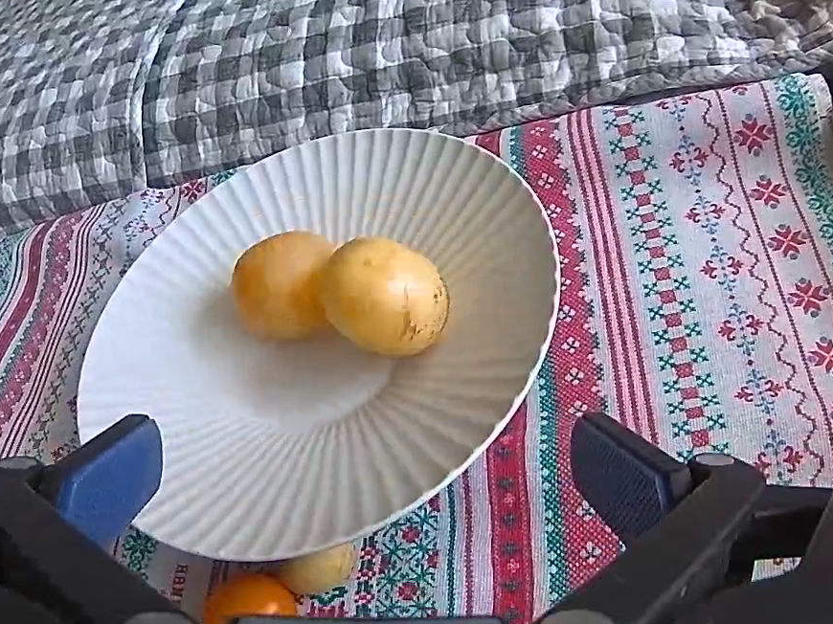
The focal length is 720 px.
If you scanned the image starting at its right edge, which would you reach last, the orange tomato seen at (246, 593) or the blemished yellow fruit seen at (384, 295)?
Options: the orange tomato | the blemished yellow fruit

the orange tomato

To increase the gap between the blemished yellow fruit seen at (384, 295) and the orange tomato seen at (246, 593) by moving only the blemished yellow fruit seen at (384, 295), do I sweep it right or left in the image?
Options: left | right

right

